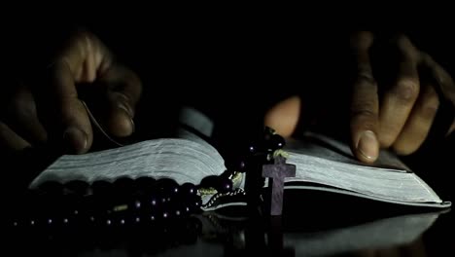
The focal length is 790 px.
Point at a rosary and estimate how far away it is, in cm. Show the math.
Location: (146, 194)
Opposite edges: (8, 221), (294, 168)
Size in the image = √((294 - 8)² + (221 - 168)²) = 291 px
True size ≈ 17.5 cm
Distance from the camera = focal length × true size / size in the image = 790 × 17.5 / 291 = 47.5 cm
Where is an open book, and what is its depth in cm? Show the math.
Location: (208, 163)
Opposite edges: (36, 177), (450, 203)
Size in the image = √((450 - 36)² + (203 - 177)²) = 415 px
True size ≈ 27.1 cm
Distance from the camera = focal length × true size / size in the image = 790 × 27.1 / 415 = 51.6 cm
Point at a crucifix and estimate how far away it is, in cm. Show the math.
Location: (278, 181)
Opposite edges: (275, 215), (280, 155)
Size in the image = √((280 - 275)² + (215 - 155)²) = 60 px
True size ≈ 3.7 cm
Distance from the camera = focal length × true size / size in the image = 790 × 3.7 / 60 = 48.7 cm
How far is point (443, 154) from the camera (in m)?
0.668
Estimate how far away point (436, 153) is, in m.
0.667
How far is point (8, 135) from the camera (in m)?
0.556
